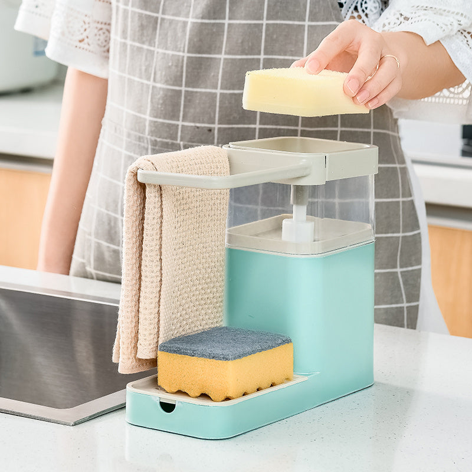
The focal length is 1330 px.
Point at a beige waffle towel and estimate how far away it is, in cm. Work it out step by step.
Pixel: (170, 257)
Opposite edges: (147, 369), (194, 147)
Size in the image = sqrt((194 - 147)^2 + (369 - 147)^2) = 227 px
Actual size ≈ 16.7 cm
Depth = focal length * actual size / size in the image = 1330 * 16.7 / 227 = 97.8 cm
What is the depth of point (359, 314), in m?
1.061
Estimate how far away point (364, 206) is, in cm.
106.6
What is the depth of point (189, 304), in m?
1.009
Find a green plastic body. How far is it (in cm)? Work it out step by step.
Pixel: (298, 315)
Opposite edges: (172, 432), (372, 265)
Size in the image = sqrt((372 - 172)^2 + (432 - 265)^2) = 261 px
Actual size ≈ 19.9 cm
Depth = focal length * actual size / size in the image = 1330 * 19.9 / 261 = 101.4 cm
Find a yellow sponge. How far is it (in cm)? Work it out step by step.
Pixel: (225, 363)
Opposite edges: (157, 367), (292, 358)
Size in the image = sqrt((292 - 157)^2 + (367 - 358)^2) = 135 px
Actual size ≈ 9.8 cm
Depth = focal length * actual size / size in the image = 1330 * 9.8 / 135 = 96.5 cm
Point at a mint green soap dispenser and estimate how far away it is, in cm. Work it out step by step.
Pixel: (287, 281)
Opposite edges: (235, 434), (334, 141)
Size in the image = sqrt((334 - 235)^2 + (434 - 141)^2) = 309 px
Actual size ≈ 23.6 cm
Depth = focal length * actual size / size in the image = 1330 * 23.6 / 309 = 101.6 cm
